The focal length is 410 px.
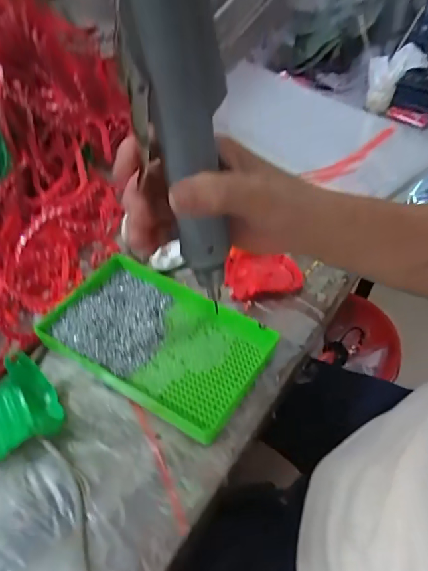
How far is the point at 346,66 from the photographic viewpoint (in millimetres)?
1908

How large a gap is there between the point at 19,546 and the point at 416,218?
44.1 centimetres

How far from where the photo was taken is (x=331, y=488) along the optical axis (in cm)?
38.5

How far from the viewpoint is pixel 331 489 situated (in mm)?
384

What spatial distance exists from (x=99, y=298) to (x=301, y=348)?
10.06 inches

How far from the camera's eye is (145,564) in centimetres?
33.2

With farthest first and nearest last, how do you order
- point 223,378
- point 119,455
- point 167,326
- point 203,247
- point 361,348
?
point 361,348 → point 167,326 → point 223,378 → point 119,455 → point 203,247

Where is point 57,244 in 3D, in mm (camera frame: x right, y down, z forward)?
(-223, -51, 600)

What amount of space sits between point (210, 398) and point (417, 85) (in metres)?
1.381

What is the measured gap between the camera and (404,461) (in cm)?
31.1

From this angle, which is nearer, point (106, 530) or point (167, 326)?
point (106, 530)

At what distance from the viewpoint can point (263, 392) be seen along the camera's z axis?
0.462 metres

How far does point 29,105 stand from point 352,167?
50.5 cm

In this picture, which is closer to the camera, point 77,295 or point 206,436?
point 206,436

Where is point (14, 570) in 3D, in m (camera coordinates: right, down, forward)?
(-0.179, 0.255, 0.326)

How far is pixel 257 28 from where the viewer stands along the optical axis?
5.001 ft

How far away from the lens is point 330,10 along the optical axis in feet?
5.400

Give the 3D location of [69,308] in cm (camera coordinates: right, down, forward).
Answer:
(-17.5, 3.3, 49.6)

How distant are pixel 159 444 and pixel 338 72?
1.936 meters

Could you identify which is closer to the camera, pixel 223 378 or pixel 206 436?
pixel 206 436

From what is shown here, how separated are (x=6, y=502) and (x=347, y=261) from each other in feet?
1.246

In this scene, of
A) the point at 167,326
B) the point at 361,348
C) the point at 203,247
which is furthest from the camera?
the point at 361,348

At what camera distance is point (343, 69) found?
193.5cm
